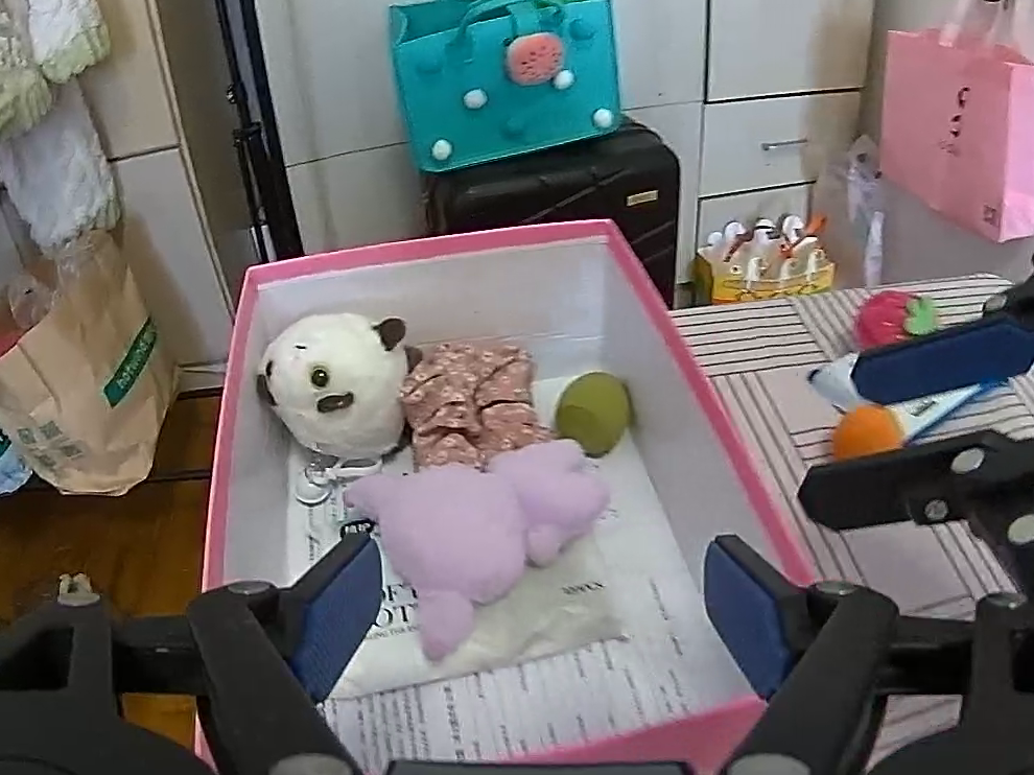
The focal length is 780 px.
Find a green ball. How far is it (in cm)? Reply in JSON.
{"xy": [593, 413], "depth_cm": 42.1}
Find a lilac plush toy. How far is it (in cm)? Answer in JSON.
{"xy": [473, 534], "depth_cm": 32.7}
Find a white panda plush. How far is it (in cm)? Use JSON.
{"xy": [337, 382], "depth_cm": 37.3}
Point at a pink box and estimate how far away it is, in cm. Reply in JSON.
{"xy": [698, 393], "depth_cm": 32.5}
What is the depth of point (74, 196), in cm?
104.5
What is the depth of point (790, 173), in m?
1.38
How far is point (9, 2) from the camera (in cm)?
76.9
